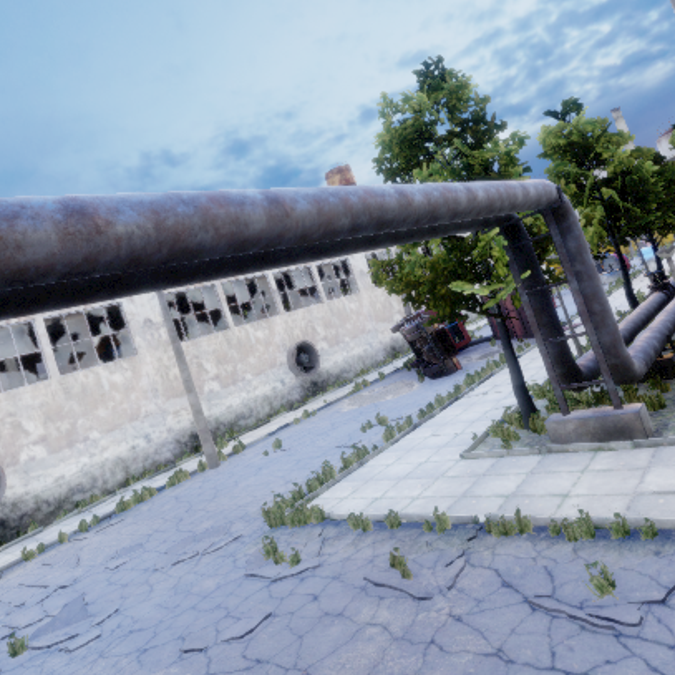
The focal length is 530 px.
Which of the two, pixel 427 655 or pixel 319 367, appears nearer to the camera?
pixel 427 655

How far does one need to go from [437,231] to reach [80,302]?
638 centimetres

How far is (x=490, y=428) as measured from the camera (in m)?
13.9

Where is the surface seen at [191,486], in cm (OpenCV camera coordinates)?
(-528, 527, 1887)

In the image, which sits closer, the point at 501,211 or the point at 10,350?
the point at 501,211

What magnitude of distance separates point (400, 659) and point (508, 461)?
6.16 meters

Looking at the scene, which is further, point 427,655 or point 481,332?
point 481,332

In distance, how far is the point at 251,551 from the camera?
11.2 metres

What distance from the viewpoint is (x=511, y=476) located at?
11.0m

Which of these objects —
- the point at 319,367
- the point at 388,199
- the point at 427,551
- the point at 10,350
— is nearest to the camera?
the point at 388,199

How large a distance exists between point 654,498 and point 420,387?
15912 mm

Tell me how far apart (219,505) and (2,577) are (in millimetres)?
6537

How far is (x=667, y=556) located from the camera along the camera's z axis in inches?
279

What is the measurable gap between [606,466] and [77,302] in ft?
31.0

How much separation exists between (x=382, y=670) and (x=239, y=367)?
75.2ft

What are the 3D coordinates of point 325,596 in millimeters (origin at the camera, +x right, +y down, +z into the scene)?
(-229, 3963, 8499)

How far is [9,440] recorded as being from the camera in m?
19.5

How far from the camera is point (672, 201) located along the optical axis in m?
27.7

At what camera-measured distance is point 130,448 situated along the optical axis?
23.0m

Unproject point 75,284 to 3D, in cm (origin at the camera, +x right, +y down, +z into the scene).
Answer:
(-221, -45, 424)

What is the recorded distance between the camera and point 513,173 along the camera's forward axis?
12.1 metres

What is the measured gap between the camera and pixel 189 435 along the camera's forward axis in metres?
25.4

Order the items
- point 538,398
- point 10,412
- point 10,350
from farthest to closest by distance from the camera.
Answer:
point 10,350, point 10,412, point 538,398
